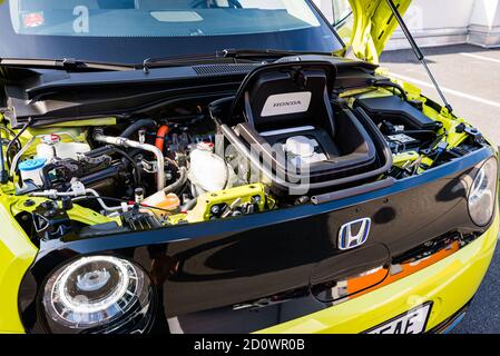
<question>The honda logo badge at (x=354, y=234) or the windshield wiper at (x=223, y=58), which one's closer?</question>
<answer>The honda logo badge.</answer>
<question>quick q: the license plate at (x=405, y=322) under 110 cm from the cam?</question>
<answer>No.</answer>
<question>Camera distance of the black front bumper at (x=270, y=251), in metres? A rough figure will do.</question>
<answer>Roughly 1.35 m.</answer>
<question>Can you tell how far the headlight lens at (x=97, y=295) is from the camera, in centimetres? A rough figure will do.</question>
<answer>Roughly 128 cm.</answer>
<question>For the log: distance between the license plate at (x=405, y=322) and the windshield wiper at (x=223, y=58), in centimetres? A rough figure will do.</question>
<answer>Roughly 88 cm.</answer>
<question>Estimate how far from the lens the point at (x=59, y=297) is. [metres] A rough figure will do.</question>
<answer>Roughly 1.26 m.</answer>
